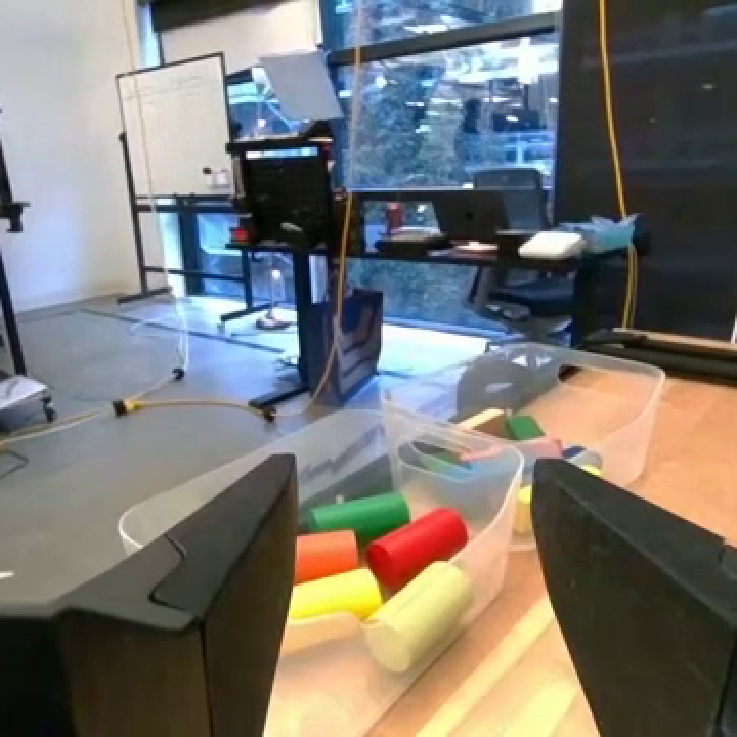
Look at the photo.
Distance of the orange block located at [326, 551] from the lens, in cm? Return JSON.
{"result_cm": 37.8}

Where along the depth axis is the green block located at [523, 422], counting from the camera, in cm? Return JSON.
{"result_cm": 57.8}

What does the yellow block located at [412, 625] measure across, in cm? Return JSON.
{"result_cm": 3.3}

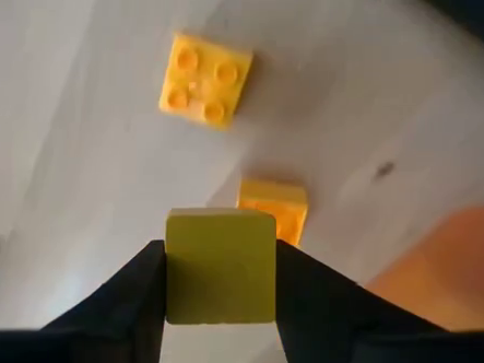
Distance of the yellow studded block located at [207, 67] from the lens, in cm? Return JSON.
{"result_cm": 14.4}

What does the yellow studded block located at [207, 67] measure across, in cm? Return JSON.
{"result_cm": 3.2}

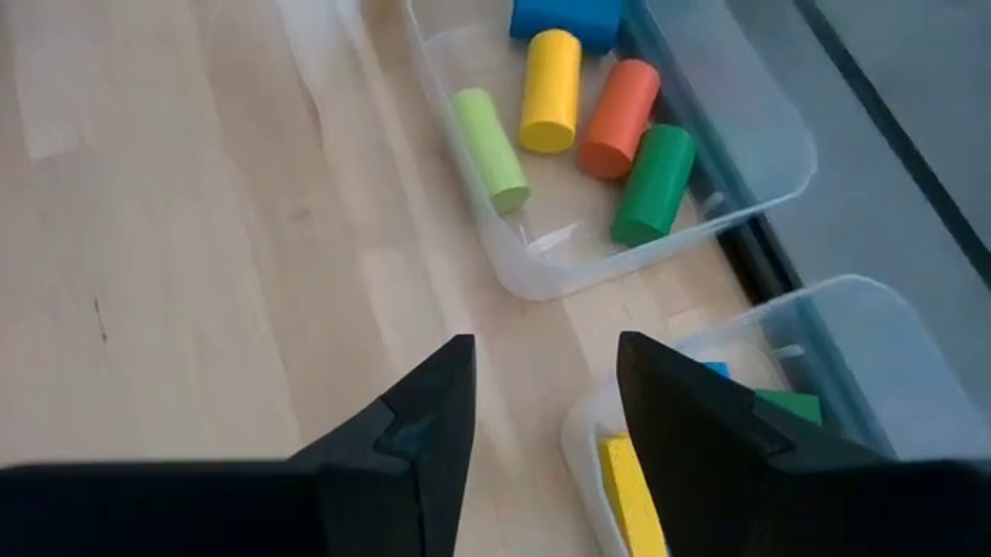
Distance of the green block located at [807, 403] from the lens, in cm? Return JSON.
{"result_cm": 24.4}

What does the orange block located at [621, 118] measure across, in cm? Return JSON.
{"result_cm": 2.8}

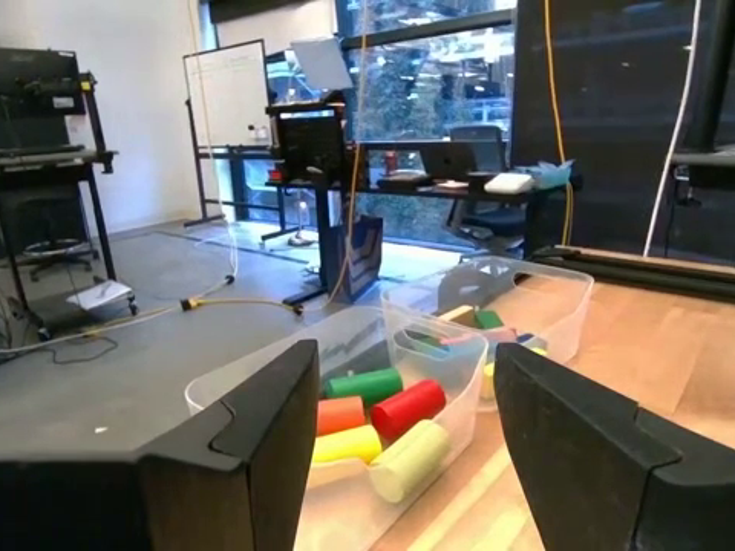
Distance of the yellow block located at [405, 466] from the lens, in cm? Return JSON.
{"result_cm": 32.2}

